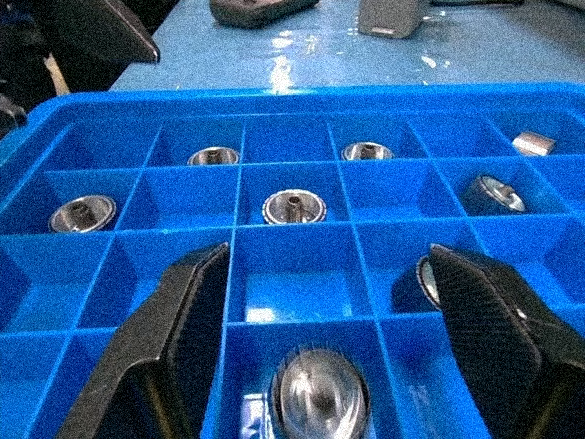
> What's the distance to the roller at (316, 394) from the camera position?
about 11.6 cm
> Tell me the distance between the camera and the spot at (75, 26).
about 13.8 cm
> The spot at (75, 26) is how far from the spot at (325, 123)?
about 13.8 cm
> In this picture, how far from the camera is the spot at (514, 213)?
about 18.0 cm
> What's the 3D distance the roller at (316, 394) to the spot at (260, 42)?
about 47.0 cm
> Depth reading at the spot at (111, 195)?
about 19.4 cm
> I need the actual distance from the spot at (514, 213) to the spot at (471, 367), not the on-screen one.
about 13.0 cm
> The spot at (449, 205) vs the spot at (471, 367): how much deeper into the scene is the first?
about 9.9 cm
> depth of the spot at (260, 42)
about 47.6 cm
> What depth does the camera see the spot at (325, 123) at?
about 22.4 cm
